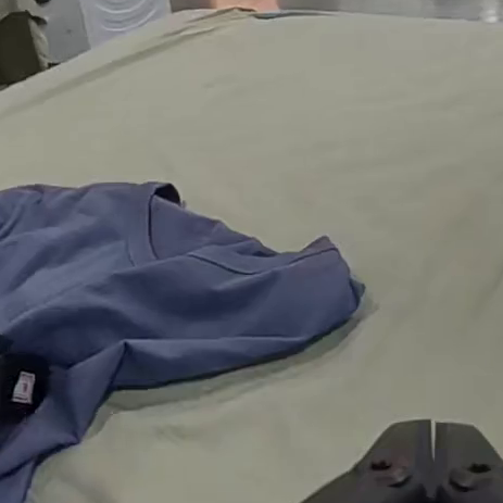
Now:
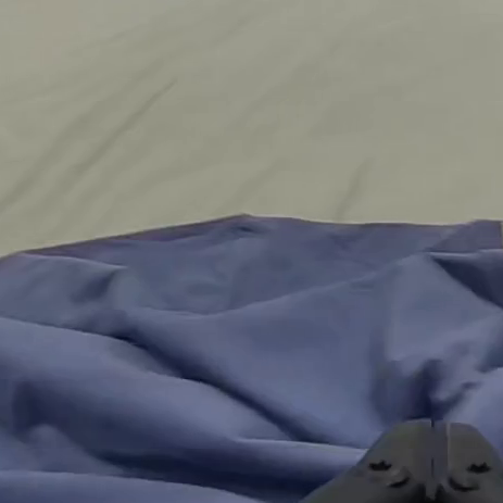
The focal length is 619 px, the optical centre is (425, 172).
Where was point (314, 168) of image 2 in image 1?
out of view
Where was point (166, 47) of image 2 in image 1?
out of view
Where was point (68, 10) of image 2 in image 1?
[368, 56]
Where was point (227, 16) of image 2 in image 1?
out of view
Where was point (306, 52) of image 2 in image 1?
out of view
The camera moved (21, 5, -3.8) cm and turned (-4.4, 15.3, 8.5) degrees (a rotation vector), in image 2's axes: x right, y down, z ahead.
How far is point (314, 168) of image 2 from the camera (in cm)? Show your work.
In image 1: out of view, so can't triangulate
Depth by eye ~ 43.1 cm
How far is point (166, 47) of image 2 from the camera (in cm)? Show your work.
In image 1: out of view, so can't triangulate
Depth by eye ~ 63.9 cm
